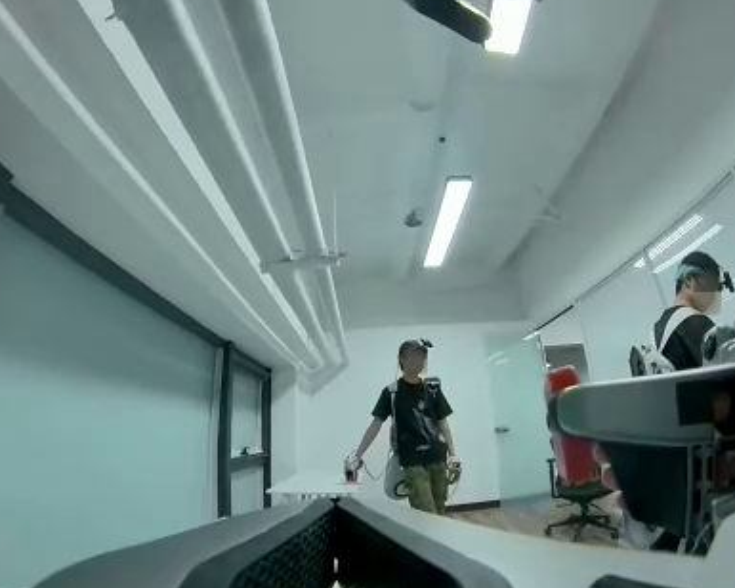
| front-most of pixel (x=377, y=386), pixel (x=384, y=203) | pixel (x=384, y=203) |
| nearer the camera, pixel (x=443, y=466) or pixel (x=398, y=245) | pixel (x=443, y=466) |
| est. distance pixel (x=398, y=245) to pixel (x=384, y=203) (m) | 0.78 |
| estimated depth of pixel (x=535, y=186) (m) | 3.08 |
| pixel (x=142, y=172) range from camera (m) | 0.83 |
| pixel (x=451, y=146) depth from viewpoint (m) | 2.60 |
